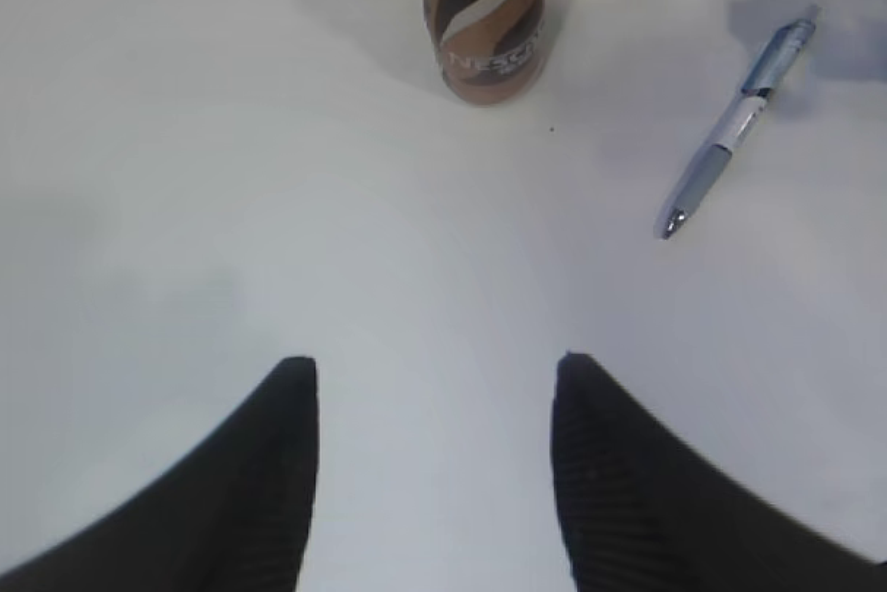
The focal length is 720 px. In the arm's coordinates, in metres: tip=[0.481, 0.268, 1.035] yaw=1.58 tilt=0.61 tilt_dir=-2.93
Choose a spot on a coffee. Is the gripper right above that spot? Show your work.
Coffee: pixel (485, 13)
Going straight down, the gripper lands at: (497, 394)
Gap right in the image ≈ 0.002 m
Gap up in the image ≈ 0.160 m
Image right, in the arm's axes = (cos(yaw), sin(yaw)) = (cos(1.58), sin(1.58)) = (-0.009, 1.000)
Image up, in the arm's axes = (-sin(yaw), cos(yaw)) = (-1.000, -0.009)
Move = gap right * image right + gap up * image up = 0.002 * (-0.009, 1.000) + 0.160 * (-1.000, -0.009) = (-0.160, 0.001) m
New position = tip + move = (0.481, 0.268) + (-0.160, 0.001) = (0.321, 0.269) m
Distance to move = sqrt((-0.160)^2 + 0.001^2) = 0.160 m
Lined up (within 0.02 m)? 0.160 >= 0.02, so no
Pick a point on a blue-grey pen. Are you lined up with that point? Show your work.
Blue-grey pen: pixel (734, 126)
Going straight down, the gripper lands at: (497, 394)
Gap right in the image ≈ 0.125 m
Gap up in the image ≈ 0.136 m
Image right, in the arm's axes = (cos(yaw), sin(yaw)) = (cos(1.58), sin(1.58)) = (-0.009, 1.000)
Image up, in the arm's axes = (-sin(yaw), cos(yaw)) = (-1.000, -0.009)
Move = gap right * image right + gap up * image up = 0.125 * (-0.009, 1.000) + 0.136 * (-1.000, -0.009) = (-0.137, 0.124) m
New position = tip + move = (0.481, 0.268) + (-0.137, 0.124) = (0.344, 0.392) m
Distance to move = sqrt((-0.137)^2 + 0.124^2) = 0.185 m
Lined up (within 0.02 m)? 0.185 >= 0.02, so no
